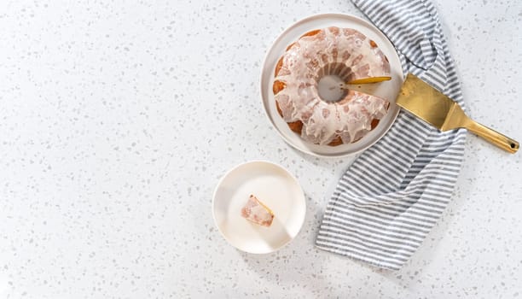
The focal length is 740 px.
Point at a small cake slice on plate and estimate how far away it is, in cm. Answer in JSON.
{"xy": [258, 212], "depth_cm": 140.3}
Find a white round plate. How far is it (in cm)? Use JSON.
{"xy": [370, 89], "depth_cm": 142.6}
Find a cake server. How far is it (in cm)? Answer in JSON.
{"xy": [445, 112], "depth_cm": 142.6}
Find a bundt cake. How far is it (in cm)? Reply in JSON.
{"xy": [321, 64], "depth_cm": 139.3}
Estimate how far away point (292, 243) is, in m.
1.464
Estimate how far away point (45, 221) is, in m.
1.460
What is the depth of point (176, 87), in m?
1.459
